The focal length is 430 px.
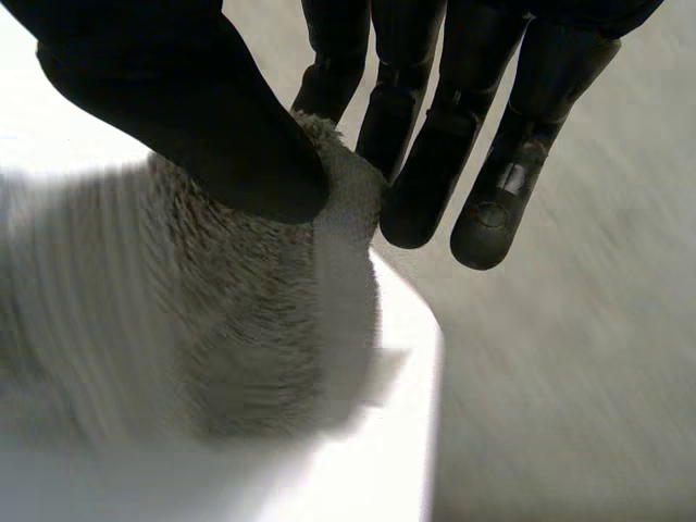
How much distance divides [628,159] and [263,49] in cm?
49.2

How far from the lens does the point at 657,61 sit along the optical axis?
0.51 meters

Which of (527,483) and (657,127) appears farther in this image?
(527,483)

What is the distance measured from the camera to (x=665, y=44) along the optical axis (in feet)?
1.64

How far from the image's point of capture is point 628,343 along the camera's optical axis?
0.57m

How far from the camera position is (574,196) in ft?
1.80

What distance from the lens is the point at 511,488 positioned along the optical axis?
25.46 inches

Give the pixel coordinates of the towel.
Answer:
(240, 326)

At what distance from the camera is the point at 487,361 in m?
0.61

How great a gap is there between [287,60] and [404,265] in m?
0.33

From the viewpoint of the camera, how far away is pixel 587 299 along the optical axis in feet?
1.87

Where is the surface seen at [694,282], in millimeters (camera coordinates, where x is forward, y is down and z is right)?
(538, 31, 444)

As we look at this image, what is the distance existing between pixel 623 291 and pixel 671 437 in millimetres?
218

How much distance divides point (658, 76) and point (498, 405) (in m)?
0.47

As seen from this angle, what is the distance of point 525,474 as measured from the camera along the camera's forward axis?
638 millimetres

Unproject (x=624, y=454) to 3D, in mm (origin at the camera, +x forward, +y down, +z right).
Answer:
(601, 279, 397)
